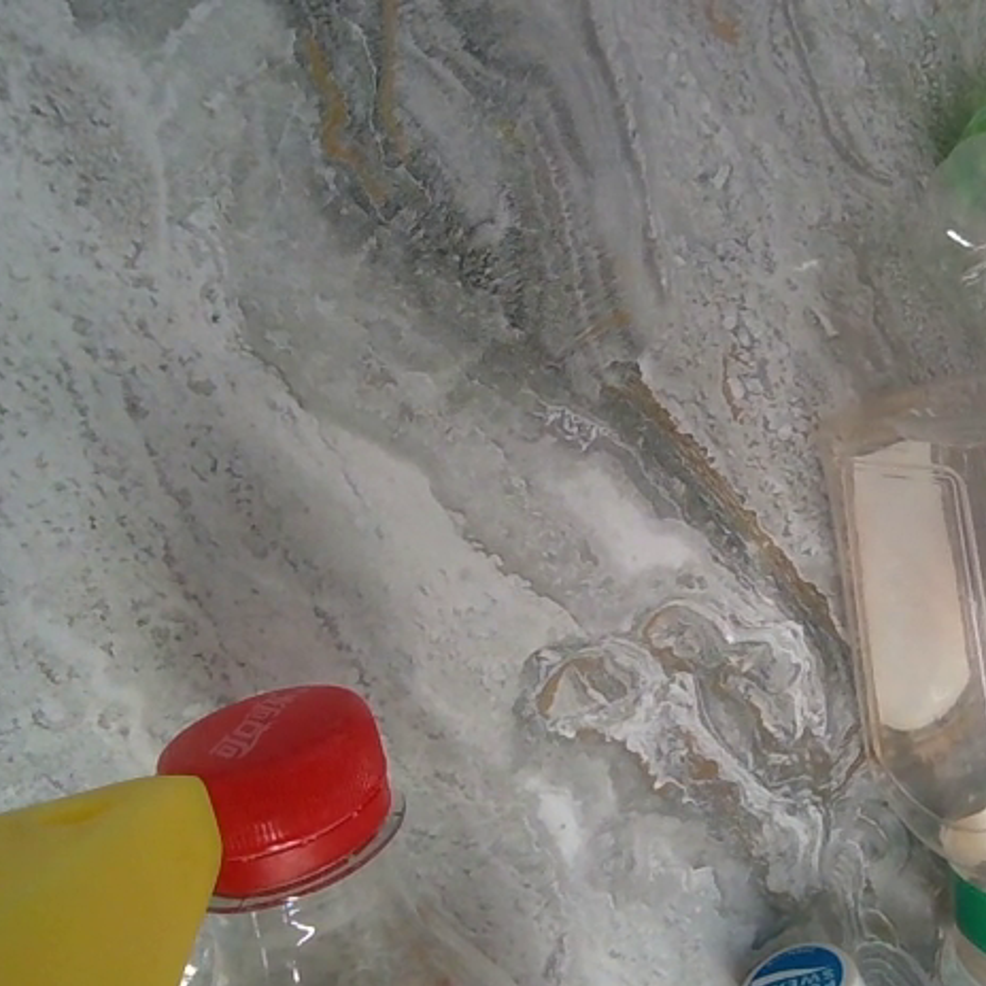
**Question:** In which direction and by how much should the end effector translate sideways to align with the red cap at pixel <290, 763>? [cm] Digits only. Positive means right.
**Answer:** -4.4

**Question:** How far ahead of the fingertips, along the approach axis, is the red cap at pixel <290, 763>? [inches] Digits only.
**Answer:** 0.6

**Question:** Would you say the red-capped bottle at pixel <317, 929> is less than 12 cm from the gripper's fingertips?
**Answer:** yes

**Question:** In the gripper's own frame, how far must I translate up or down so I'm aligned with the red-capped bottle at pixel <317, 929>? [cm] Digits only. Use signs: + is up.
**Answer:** -3.7

